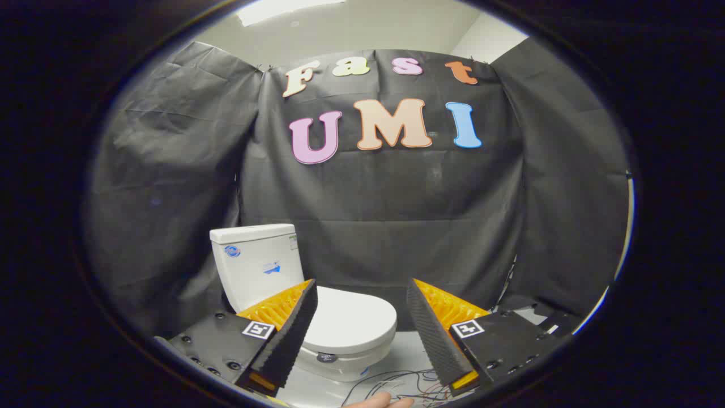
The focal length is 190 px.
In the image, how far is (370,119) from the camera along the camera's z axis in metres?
0.80

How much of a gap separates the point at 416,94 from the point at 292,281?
47.11 inches

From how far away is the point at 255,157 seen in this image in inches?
35.35

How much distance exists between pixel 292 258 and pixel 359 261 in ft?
1.08

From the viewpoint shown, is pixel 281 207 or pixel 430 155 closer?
pixel 430 155

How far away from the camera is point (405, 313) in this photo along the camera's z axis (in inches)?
32.76

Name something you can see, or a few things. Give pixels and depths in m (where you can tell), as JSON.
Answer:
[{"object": "pale floor", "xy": [411, 355]}, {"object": "black cloth wall", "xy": [396, 215], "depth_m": 0.865}]

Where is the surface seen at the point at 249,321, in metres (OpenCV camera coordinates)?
(-0.061, 0.066, 0.065)

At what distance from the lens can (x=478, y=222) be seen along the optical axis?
2.733 feet

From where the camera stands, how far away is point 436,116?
30.74 inches

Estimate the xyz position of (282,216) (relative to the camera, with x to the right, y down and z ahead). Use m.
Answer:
(-0.448, 0.032, 0.915)

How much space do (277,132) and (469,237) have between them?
4.043 ft

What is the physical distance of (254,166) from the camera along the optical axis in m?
0.90

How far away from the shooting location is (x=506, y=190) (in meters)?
0.81

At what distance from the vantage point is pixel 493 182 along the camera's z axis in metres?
0.81

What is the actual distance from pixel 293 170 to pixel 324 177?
18.7cm
